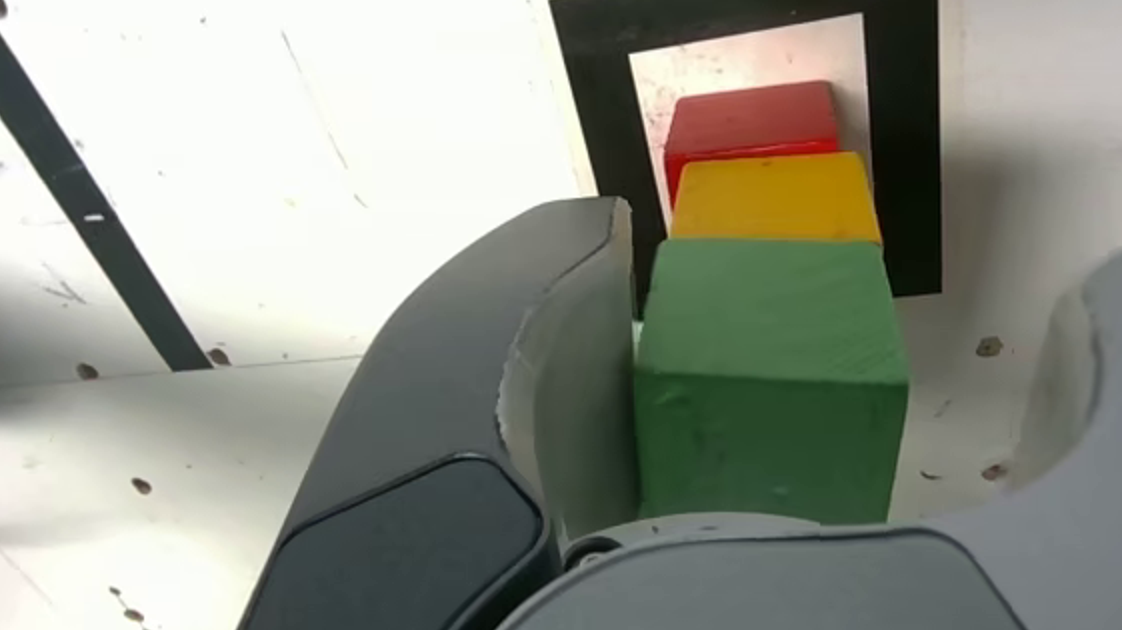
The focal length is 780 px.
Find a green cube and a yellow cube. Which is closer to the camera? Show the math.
Green cube: pixel (773, 369), depth ≈ 11.3 cm
Yellow cube: pixel (795, 197), depth ≈ 15.9 cm
Compare the depths: 11.3 < 15.9
Answer: green cube
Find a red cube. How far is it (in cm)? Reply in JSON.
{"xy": [781, 119], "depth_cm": 18.9}
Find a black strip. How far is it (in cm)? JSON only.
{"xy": [25, 117], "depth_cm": 25.1}
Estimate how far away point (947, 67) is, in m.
0.201
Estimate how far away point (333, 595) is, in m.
0.064
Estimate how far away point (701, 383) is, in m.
0.114
